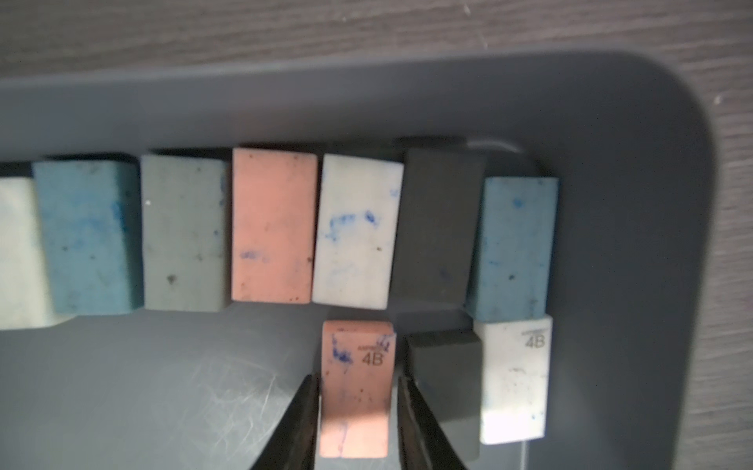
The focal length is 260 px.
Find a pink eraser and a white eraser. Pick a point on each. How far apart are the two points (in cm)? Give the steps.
Pink eraser: at (355, 402), depth ~ 8.4 cm
White eraser: at (513, 378), depth ~ 9.2 cm
Gap in the image plane ~ 5.5 cm
Depth gap = 9.2 - 8.4 = 0.8 cm
Total distance = sqrt(gap in the image plane**2 + depth gap**2) = sqrt(5.5**2 + 0.8**2) = 5.6 cm
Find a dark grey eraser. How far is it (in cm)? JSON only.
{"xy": [444, 366], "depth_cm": 8.9}
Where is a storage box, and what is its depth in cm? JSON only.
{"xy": [142, 387], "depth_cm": 9.7}
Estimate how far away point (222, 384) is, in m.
0.098
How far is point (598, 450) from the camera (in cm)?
8.1
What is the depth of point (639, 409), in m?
0.069
